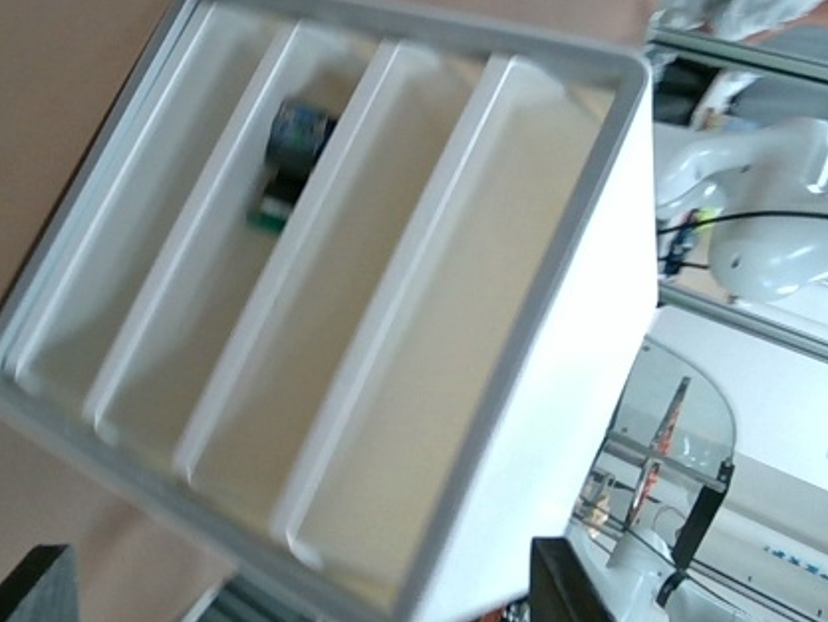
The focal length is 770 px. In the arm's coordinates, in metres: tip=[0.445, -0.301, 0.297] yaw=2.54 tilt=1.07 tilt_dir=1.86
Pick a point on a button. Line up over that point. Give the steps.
Button: at (290, 157)
Where the gripper would land: left of the picture
Offset right in the picture ≈ 0.234 m
Offset up in the picture ≈ -0.082 m
Picture right, in the arm's axes = (cos(yaw), sin(yaw)) = (cos(2.54), sin(2.54)) = (-0.824, 0.566)
Picture up, in the arm's axes = (-sin(yaw), cos(yaw)) = (-0.566, -0.824)
Move = offset right · picture right + offset up · picture up = 0.234 · (-0.824, 0.566) + (-0.082) · (-0.566, -0.824) = (-0.146, 0.200) m
Target = tip + move = (0.445, -0.301) + (-0.146, 0.200) = (0.299, -0.101) m
Distance to move = √((-0.146)² + 0.200²) = 0.248 m
Lined up already (within 0.02 m)? 0.248 ≥ 0.02, so no
